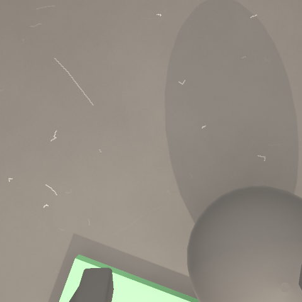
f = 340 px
Operator: I need the distance between the fingertips and the ball. Use cm. No need to be exact.
Robot: 3 cm.
